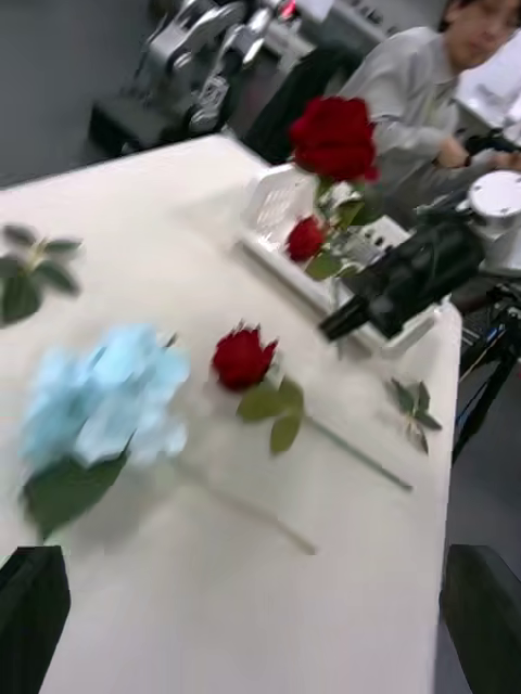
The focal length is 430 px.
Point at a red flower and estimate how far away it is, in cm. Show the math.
Location: (239, 360)
Endpoints: (223, 384), (259, 336)
Size in pixels = sqrt((259 - 223)^2 + (384 - 336)^2) = 60 px
Physical size: about 7.1 cm
Depth = focal length * physical size / size in pixels = 430 * 7.1 / 60 = 50.9 cm
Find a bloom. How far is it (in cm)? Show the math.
Location: (304, 240)
Endpoints: (286, 248), (321, 232)
Size in pixels = sqrt((321 - 286)^2 + (248 - 232)^2) = 38 px
Physical size: about 6.6 cm
Depth = focal length * physical size / size in pixels = 430 * 6.6 / 38 = 74.7 cm
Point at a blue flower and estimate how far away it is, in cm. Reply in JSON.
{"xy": [127, 392], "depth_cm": 32.5}
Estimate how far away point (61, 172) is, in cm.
189.0
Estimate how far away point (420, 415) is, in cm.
66.5
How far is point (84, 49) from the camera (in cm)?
286.1
